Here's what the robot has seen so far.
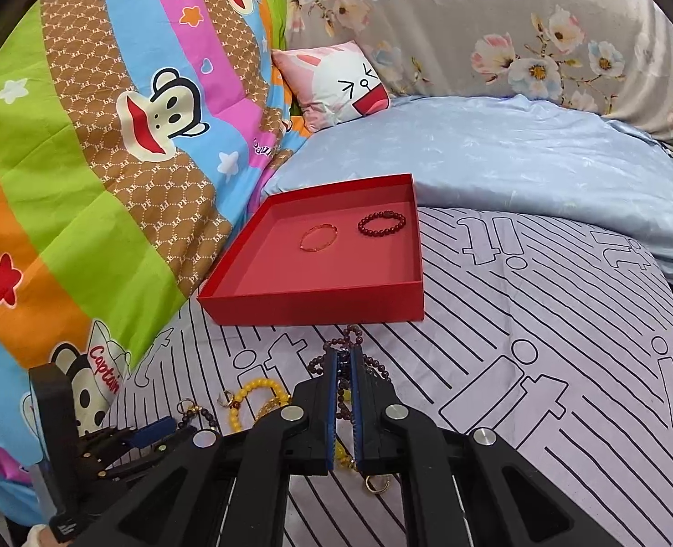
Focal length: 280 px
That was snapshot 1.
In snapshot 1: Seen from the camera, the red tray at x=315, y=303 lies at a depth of 25.9 centimeters.
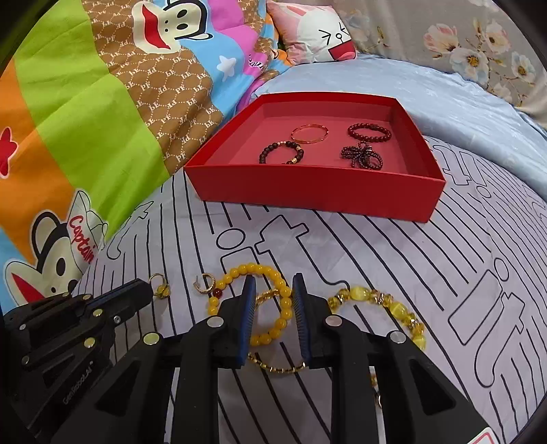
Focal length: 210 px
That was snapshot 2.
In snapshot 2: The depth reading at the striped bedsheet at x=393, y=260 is 14.6 centimeters.
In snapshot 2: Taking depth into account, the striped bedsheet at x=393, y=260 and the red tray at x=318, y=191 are 8.4 centimeters apart.
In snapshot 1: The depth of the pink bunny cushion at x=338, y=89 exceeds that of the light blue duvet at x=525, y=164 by 39.6 centimeters.
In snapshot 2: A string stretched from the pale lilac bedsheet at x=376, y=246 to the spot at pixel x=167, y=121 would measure 32.3 centimeters.
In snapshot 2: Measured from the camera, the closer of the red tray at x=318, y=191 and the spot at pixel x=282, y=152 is the red tray at x=318, y=191.
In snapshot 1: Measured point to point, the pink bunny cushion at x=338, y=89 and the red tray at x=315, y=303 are 82.2 centimeters apart.
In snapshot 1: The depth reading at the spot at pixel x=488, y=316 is 23.5 centimeters.
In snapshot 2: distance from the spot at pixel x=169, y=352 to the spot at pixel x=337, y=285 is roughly 11.7 centimeters
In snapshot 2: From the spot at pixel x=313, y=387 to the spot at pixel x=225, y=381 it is 5.7 centimeters.
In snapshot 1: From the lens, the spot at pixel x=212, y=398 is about 24.2 centimeters away.
